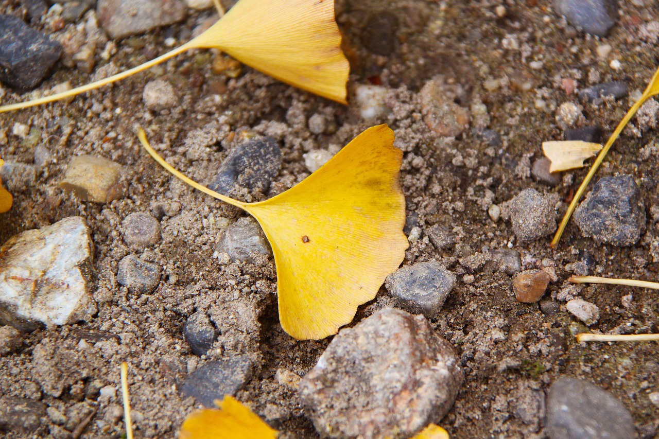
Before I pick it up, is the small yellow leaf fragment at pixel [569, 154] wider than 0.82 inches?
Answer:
No
